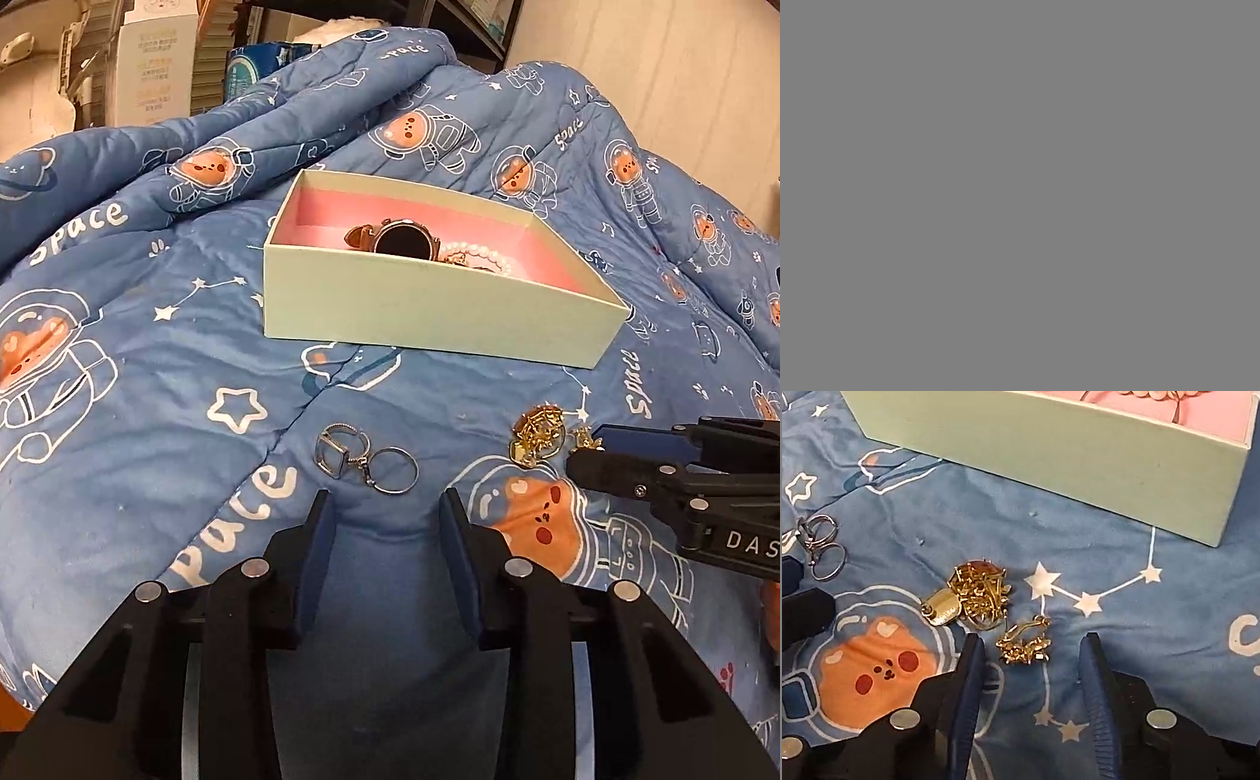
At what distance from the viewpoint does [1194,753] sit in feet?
0.22

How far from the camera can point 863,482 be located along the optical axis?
18.8 cm

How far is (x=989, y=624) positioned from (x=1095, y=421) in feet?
0.25

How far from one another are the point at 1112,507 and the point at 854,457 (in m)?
0.14

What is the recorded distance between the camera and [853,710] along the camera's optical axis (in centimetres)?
12.4

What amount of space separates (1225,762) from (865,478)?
19.5cm

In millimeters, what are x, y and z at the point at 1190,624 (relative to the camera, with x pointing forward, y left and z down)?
(121, -55, 14)

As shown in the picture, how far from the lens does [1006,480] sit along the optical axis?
168 mm

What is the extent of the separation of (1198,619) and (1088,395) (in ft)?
0.44

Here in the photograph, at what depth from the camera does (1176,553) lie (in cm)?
13.5

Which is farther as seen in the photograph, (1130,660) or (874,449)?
(874,449)

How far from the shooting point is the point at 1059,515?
154 millimetres

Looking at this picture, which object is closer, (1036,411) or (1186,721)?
(1186,721)

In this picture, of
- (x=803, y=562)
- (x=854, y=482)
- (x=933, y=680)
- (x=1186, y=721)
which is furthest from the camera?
(x=854, y=482)

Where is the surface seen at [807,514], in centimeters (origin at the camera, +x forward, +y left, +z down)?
(18.4, 11.3, -3.5)

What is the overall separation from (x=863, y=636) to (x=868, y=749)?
0.08 metres

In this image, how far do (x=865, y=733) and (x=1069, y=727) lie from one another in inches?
2.44

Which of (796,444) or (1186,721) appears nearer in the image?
(1186,721)

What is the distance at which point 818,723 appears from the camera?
0.12 m

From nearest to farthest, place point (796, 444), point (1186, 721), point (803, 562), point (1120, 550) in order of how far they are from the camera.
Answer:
1. point (1186, 721)
2. point (1120, 550)
3. point (803, 562)
4. point (796, 444)

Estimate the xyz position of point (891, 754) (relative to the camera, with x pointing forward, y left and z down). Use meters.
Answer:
(0.068, 0.025, 0.033)

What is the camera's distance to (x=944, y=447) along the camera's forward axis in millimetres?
174

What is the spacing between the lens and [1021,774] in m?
0.11
